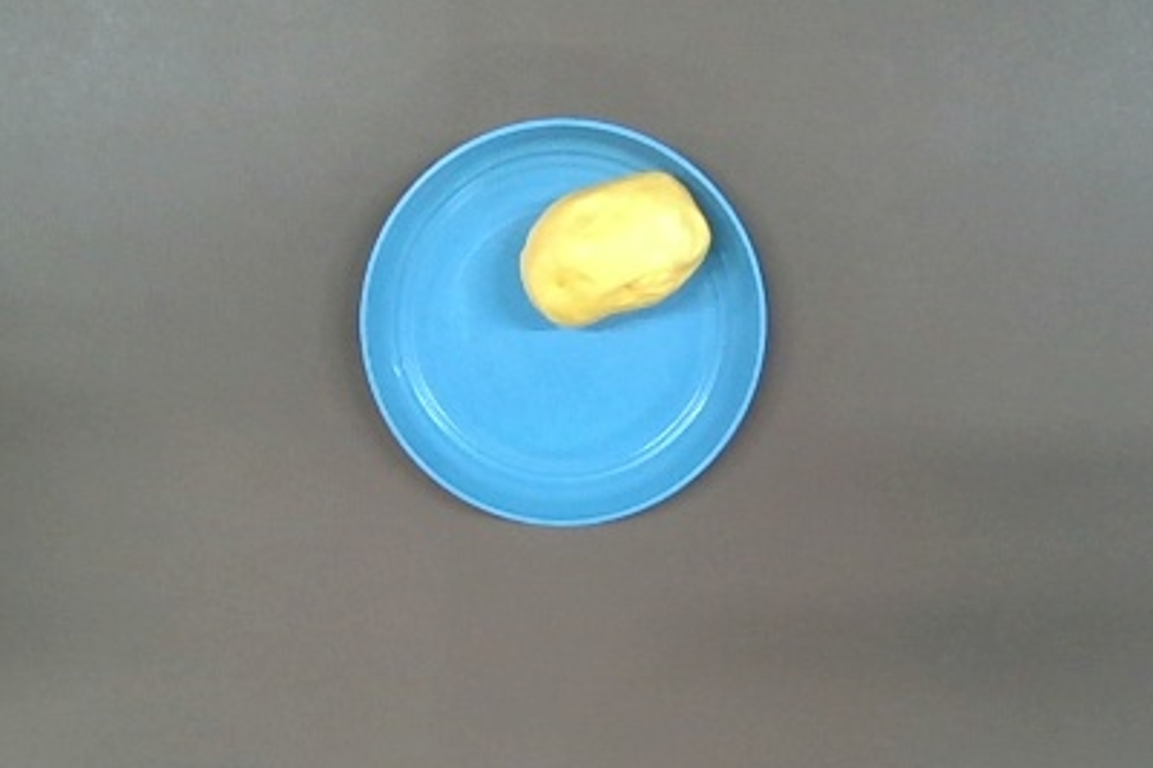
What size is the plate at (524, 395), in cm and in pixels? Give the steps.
Real span ≈ 20.0 cm
Edge pixels: (360, 300), (765, 345)
Apparent span = sqrt((765 - 360)^2 + (345 - 300)^2) = 407 px
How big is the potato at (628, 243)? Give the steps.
Real span ≈ 8.9 cm
Edge pixels: (520, 276), (705, 220)
Apparent span = sqrt((705 - 520)^2 + (276 - 220)^2) = 193 px
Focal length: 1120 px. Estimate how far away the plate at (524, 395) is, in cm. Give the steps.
Depth = focal length * real span / apparent span = 1120 * 20.0 / 407 = 55.0 cm
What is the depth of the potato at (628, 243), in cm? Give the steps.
Depth = focal length * real span / apparent span = 1120 * 8.9 / 193 = 51.6 cm
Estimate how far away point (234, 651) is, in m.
0.61
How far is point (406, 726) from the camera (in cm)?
62.0
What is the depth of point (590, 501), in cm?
57.1
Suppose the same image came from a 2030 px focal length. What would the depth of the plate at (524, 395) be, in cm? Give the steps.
Depth = focal length * real span / apparent span = 2030 * 20.0 / 407 = 99.8 cm
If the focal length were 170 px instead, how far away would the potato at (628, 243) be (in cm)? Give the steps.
Depth = focal length * real span / apparent span = 170 * 8.9 / 193 = 7.8 cm
